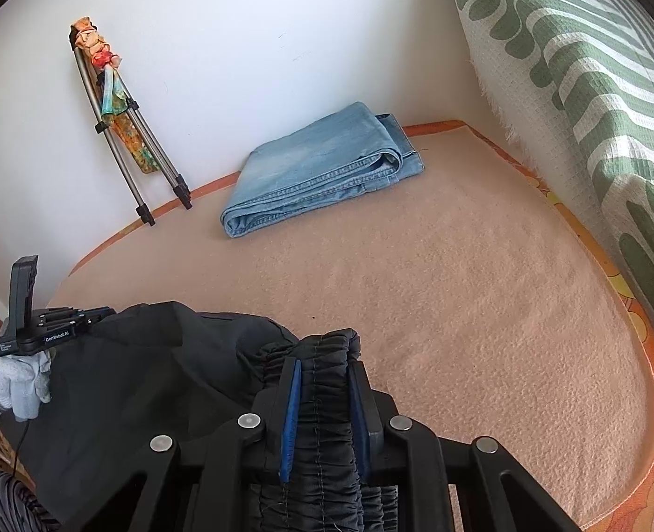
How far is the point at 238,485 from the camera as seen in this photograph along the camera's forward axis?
1.91 inches

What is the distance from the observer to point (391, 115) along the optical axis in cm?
42.4

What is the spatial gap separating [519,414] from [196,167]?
64.9 centimetres

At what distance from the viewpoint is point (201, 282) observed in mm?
297

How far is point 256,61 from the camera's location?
418 mm

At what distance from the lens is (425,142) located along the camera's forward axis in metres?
0.410

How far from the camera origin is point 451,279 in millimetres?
209

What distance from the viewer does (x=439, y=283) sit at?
8.26 inches

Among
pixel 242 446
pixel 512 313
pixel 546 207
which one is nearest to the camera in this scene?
pixel 242 446

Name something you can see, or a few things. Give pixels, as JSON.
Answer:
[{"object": "green-patterned white pillow", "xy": [597, 85]}, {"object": "pants", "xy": [139, 370]}, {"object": "gathered elastic waistband", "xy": [317, 347]}]

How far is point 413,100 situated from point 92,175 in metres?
0.750

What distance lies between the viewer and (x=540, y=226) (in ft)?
0.725

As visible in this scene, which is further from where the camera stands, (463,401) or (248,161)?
(248,161)

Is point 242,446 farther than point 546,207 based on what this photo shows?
No

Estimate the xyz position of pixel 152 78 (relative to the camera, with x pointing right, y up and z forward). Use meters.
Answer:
(-0.334, 0.381, 0.401)

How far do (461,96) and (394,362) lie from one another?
0.543 metres

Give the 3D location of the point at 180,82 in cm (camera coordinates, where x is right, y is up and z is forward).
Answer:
(-27.6, 36.3, 42.2)

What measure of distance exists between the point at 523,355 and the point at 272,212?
0.952 feet
